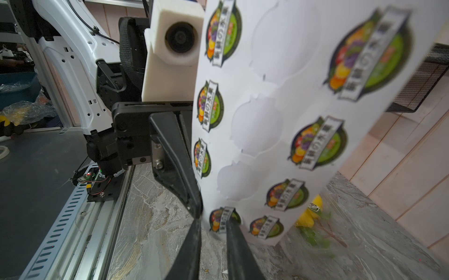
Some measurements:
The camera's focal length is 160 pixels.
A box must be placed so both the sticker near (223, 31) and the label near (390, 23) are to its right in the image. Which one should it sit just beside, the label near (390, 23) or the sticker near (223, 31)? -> the sticker
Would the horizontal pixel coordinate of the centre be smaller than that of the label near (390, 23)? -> yes
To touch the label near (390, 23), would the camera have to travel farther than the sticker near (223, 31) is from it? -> no
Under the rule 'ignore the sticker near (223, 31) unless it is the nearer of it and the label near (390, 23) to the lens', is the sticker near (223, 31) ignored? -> yes
